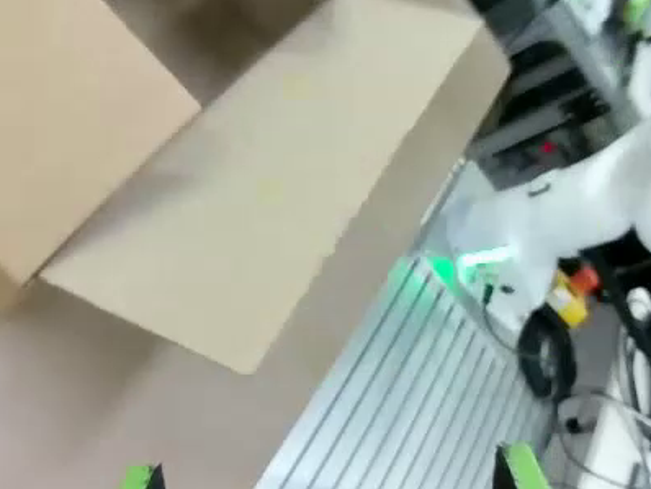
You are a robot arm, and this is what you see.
is the box near x=7, y=72 further away than 10 cm from cam
Answer in JSON.
Answer: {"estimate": true}
How far off is the point at x=113, y=367 from whoever took this picture? Measure in centimetres. A rough figure will do. Answer in JSON.
Answer: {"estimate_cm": 39}
Calculate the distance from the box near x=7, y=72 to the point at x=347, y=259. Measure in centimetres. A rough figure will do. Answer in JSON.
Answer: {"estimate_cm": 36}
Along the viewing direction, how far away is the point at x=233, y=488? Measure in centimetres. A rough figure will do. Answer in JSON.
Answer: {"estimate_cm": 41}
distance camera the point at x=64, y=180
Measure in centimetres. A rough figure will do. Answer in JSON.
Answer: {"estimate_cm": 30}
